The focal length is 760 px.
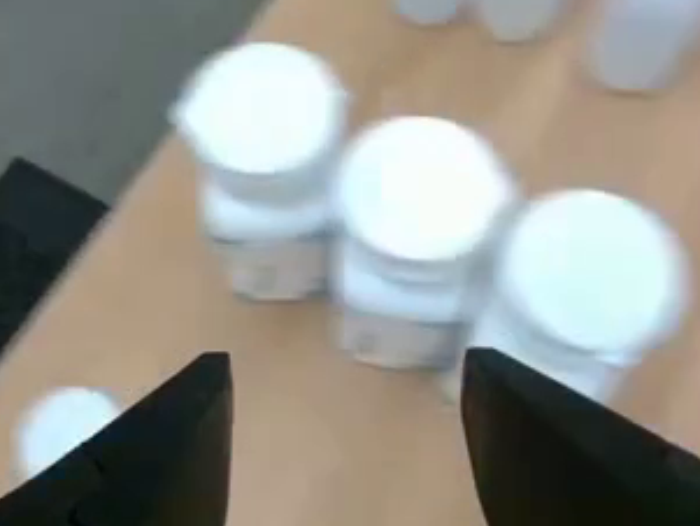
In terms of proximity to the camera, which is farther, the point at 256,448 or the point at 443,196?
the point at 256,448

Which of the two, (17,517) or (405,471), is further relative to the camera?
(405,471)

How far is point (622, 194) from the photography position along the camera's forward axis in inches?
10.68

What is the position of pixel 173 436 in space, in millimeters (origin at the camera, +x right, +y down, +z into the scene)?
(-18, 18, 76)

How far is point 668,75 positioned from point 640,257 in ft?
0.434

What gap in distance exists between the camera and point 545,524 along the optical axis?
3.26 inches

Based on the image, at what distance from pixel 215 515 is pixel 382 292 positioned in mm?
108

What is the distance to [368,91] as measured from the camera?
0.934 feet

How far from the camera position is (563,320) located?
171 mm

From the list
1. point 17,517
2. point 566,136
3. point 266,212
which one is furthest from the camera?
point 566,136

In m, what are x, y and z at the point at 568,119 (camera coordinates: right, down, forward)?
(0.079, -0.052, 0.282)

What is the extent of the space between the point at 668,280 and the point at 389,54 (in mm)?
154

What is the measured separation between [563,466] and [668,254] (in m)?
0.113

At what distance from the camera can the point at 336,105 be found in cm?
19.0

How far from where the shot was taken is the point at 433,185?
181 mm

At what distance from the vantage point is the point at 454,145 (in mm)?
185

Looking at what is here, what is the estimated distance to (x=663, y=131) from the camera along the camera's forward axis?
281 mm
